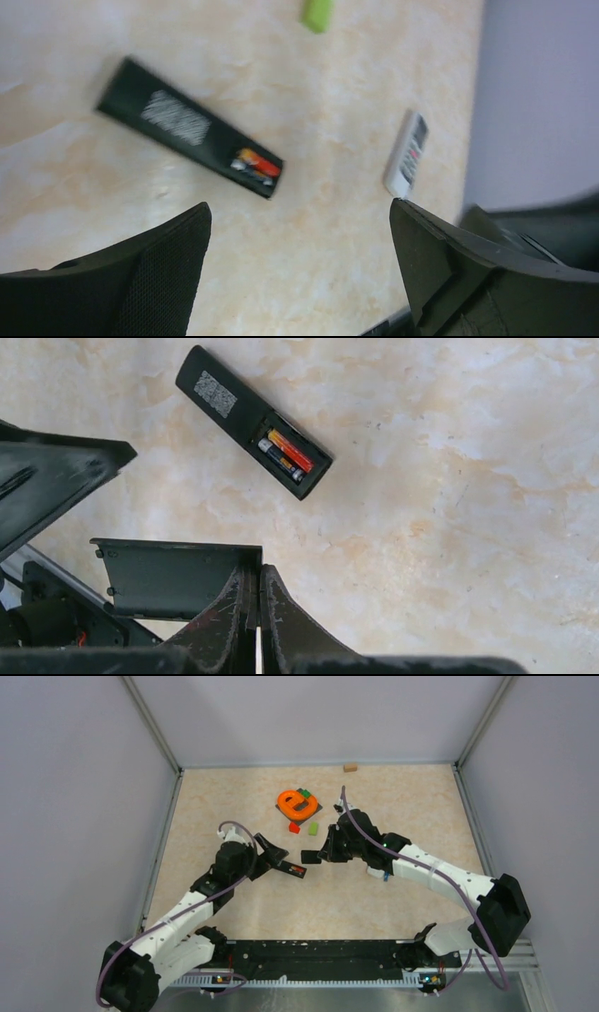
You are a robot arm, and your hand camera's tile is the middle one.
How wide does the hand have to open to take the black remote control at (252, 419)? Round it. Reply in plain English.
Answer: 0.04 meters, roughly.
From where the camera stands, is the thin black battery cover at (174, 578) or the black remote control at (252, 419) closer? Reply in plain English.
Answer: the thin black battery cover
